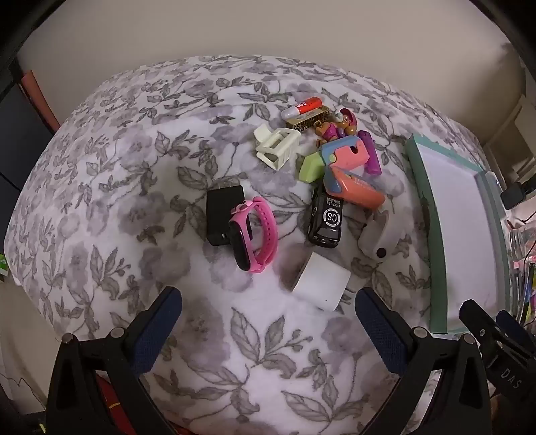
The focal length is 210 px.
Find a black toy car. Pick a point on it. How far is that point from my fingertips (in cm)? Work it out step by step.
Where the fingertips would meet: pixel (266, 283), depth ≈ 13.1 cm
Black toy car: pixel (326, 215), depth ≈ 18.9 cm
Forward = object depth − fingertip depth = 18.9 − 13.1 = 5.8 cm
Right of the fingertips ≈ 5.6 cm
Down from the fingertips ≈ -4.8 cm
Distance = √(forward² + right² + down²) = √(5.8² + 5.6² + (-4.8)²) = 9.4 cm
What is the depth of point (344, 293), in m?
0.189
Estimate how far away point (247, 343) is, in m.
0.170
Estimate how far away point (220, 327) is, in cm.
17.5
